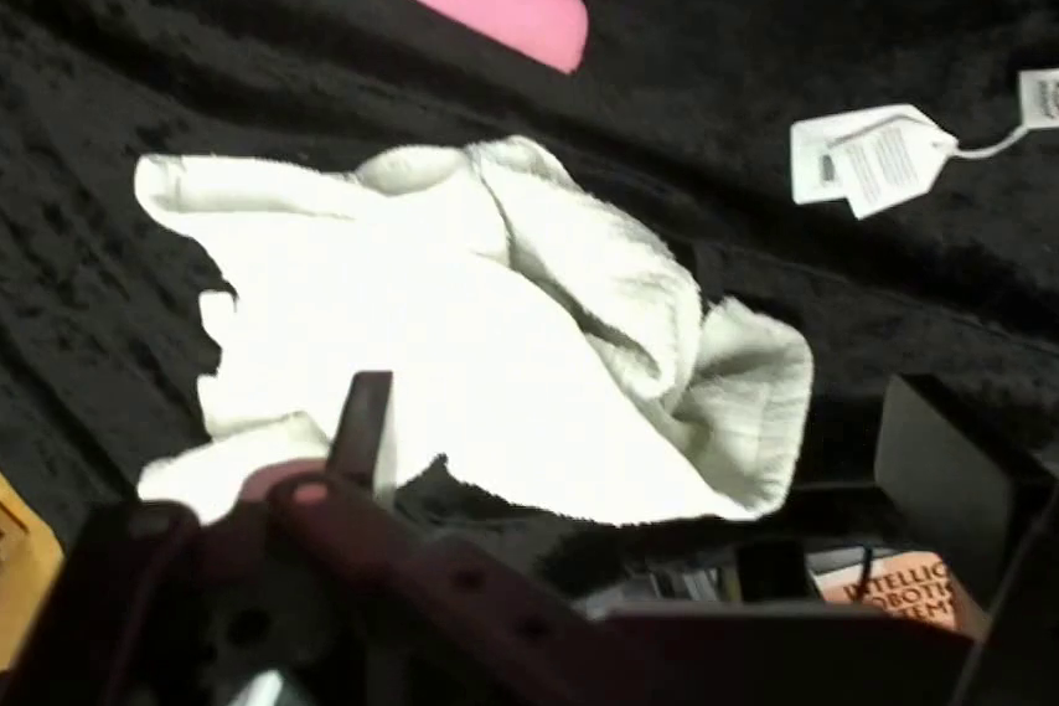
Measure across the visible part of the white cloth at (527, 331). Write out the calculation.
Physical size ≈ 24.6 cm
Edges: (205, 331), (797, 331)
Size in the image = 797 - 205 = 592 px
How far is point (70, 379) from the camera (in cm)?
43.5
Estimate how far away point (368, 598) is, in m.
0.093
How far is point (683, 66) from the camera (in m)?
0.314
